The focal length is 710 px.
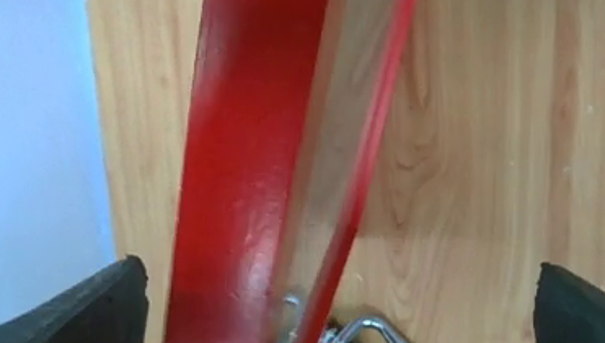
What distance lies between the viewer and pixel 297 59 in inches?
4.43

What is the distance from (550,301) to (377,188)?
0.349 metres

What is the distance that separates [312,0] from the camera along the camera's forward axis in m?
0.109

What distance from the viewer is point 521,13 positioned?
0.390 m

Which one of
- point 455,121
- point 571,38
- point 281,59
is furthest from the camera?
point 455,121

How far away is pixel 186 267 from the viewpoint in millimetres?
130

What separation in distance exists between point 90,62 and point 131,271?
0.560 m

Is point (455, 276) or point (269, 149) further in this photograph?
point (455, 276)

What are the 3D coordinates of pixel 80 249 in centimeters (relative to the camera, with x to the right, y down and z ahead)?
(-21.1, 7.4, 68.5)

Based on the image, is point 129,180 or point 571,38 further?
point 129,180

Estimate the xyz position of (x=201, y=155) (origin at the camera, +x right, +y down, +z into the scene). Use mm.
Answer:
(-17, -3, 122)

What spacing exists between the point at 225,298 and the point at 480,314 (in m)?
0.350

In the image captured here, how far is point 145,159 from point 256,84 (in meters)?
0.538

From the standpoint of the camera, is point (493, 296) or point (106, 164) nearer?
point (493, 296)

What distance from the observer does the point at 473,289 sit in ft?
1.473

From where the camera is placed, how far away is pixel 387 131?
1.528 feet

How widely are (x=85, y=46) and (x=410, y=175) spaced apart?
356mm

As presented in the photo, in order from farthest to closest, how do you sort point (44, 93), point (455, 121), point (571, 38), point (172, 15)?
point (44, 93) > point (172, 15) > point (455, 121) > point (571, 38)

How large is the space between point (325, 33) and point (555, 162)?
1.037ft

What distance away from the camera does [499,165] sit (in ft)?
1.372

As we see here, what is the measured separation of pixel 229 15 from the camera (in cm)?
11.3

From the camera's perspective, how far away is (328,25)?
112mm

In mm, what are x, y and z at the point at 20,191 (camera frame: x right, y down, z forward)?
(-247, 18, 634)
